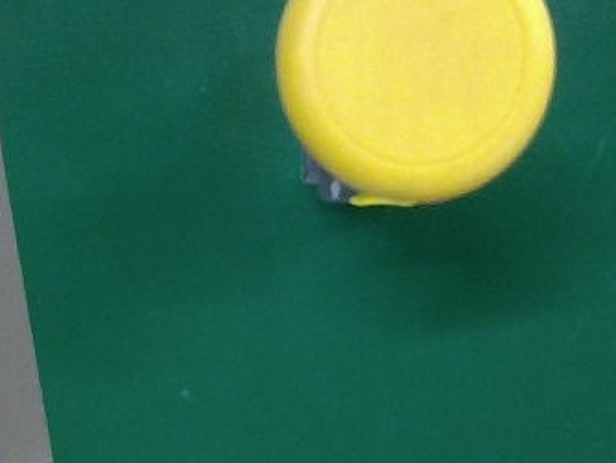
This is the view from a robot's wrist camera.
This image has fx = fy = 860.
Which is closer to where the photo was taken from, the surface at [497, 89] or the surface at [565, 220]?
the surface at [497, 89]
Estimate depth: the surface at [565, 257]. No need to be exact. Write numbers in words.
eight inches
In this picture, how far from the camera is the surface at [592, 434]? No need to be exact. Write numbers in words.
eight inches
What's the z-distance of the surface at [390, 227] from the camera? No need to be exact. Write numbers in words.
seven inches
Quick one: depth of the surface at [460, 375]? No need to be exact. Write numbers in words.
eight inches
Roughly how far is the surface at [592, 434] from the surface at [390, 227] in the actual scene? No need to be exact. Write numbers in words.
three inches
